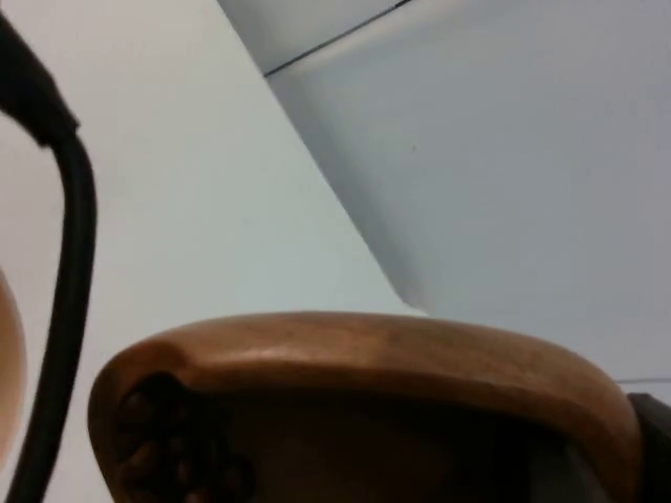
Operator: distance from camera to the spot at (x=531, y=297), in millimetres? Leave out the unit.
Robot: 587
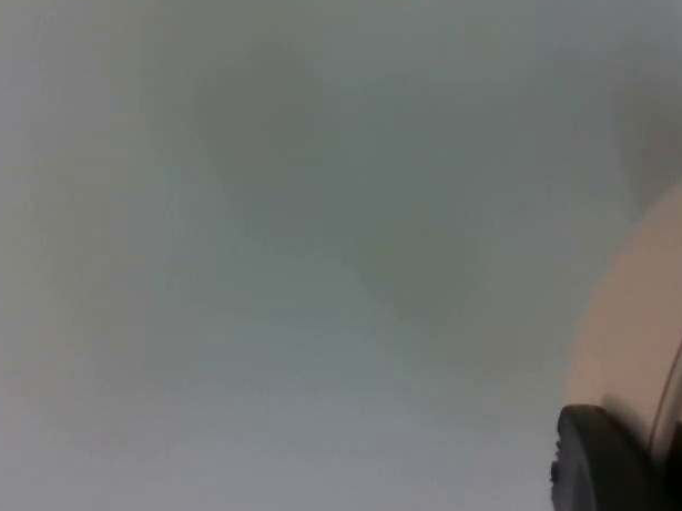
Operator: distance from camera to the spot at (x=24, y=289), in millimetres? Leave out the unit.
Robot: 290
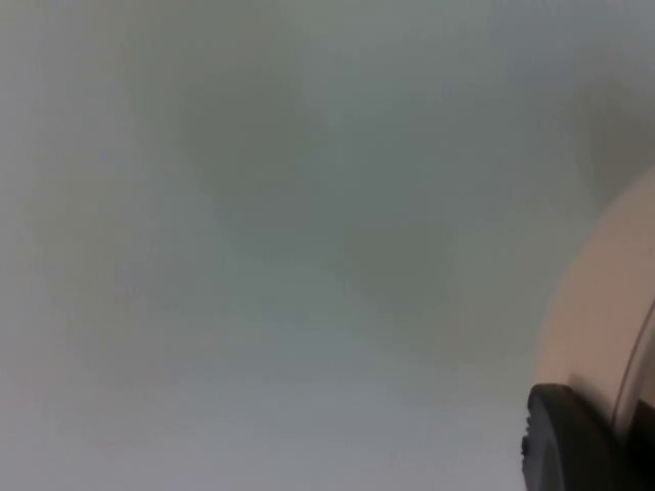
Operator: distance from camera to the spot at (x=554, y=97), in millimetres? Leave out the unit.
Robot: 262
